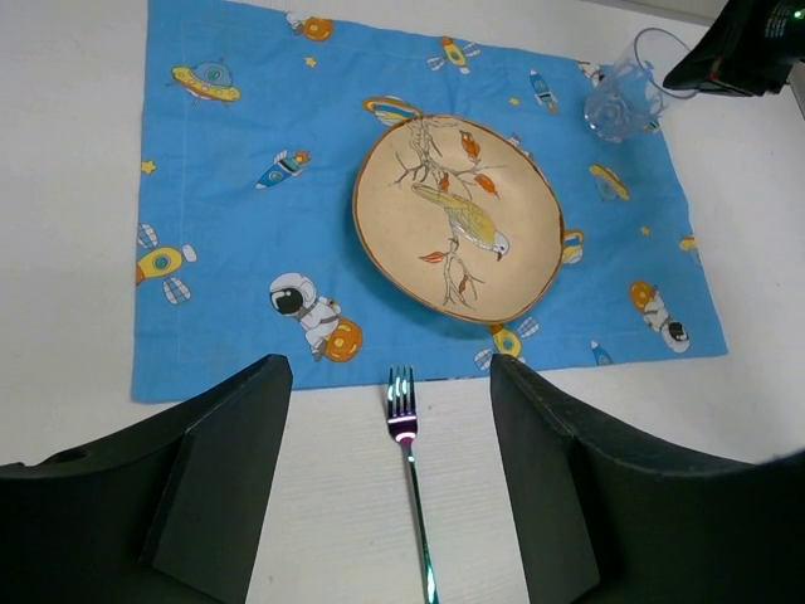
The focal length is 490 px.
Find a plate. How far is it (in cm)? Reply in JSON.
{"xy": [457, 214], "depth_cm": 44.4}
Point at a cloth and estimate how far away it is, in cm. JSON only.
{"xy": [269, 103], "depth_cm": 42.8}
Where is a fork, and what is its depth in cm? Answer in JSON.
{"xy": [400, 397], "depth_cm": 38.3}
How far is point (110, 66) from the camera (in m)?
0.39
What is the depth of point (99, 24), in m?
0.40
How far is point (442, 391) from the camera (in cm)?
40.0
